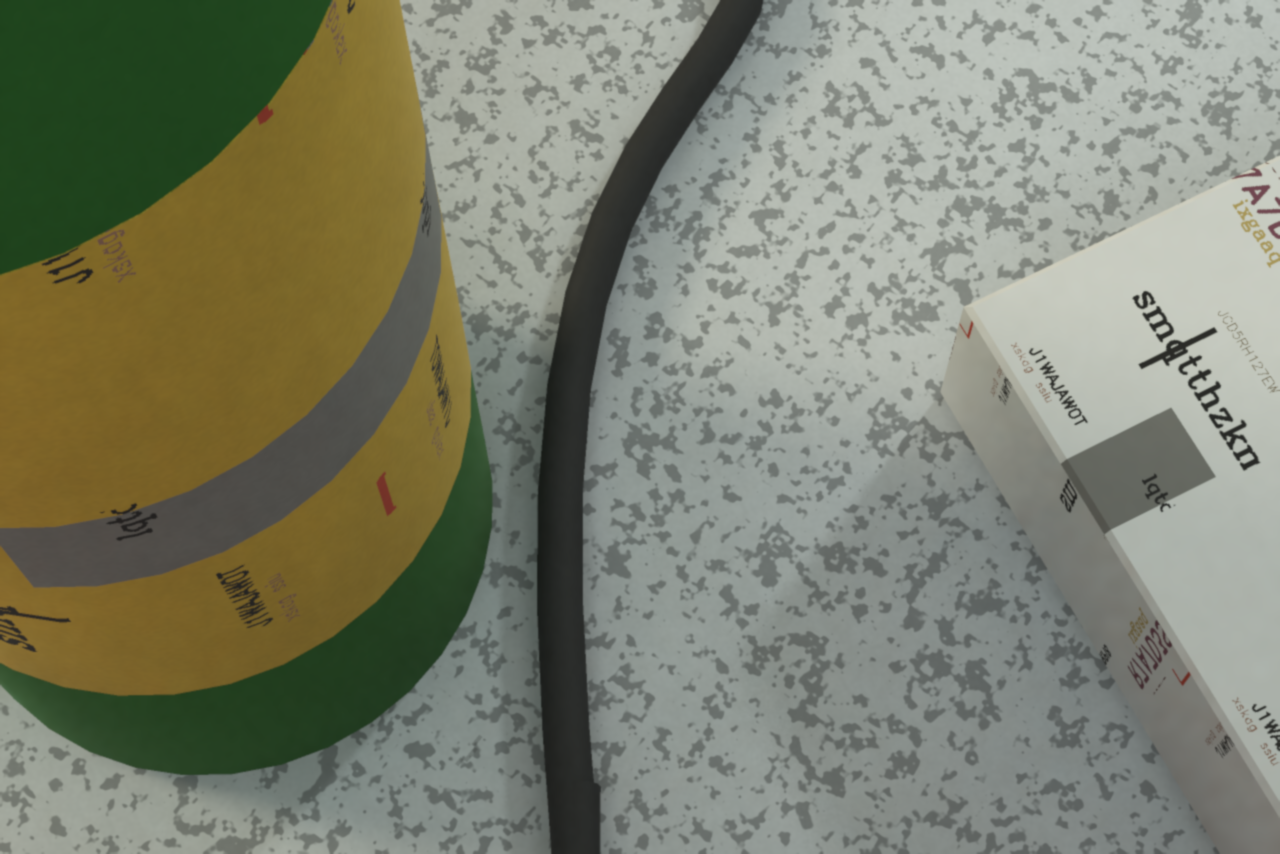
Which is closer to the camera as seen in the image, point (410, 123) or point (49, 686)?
point (410, 123)

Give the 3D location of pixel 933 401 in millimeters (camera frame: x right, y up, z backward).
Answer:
(42, 4, -336)

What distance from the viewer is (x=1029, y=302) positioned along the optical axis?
0.308m

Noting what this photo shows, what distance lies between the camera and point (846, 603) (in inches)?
12.79

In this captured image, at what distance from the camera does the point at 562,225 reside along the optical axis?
347mm

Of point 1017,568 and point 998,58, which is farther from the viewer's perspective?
point 998,58

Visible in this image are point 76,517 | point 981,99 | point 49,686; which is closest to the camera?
point 76,517

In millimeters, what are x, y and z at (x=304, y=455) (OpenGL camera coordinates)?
(-33, -3, -236)

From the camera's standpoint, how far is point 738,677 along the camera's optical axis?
321 mm

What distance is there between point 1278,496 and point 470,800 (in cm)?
11.2

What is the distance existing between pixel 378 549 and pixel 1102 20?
0.153m

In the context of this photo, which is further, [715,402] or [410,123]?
[715,402]

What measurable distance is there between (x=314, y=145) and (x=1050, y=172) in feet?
0.582

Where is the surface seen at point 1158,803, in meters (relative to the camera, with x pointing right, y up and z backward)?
(0.069, -0.050, -0.314)

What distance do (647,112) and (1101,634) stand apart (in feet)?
0.331

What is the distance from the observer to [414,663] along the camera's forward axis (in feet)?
1.032

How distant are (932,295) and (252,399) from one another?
0.147 m

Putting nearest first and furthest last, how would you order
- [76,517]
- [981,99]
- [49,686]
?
[76,517]
[49,686]
[981,99]

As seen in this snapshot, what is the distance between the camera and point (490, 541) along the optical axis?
0.329 metres

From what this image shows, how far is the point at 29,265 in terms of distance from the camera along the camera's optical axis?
17.9 centimetres

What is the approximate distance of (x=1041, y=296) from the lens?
1.013 ft

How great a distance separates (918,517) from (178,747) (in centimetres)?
10.5

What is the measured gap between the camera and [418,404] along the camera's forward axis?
0.848ft
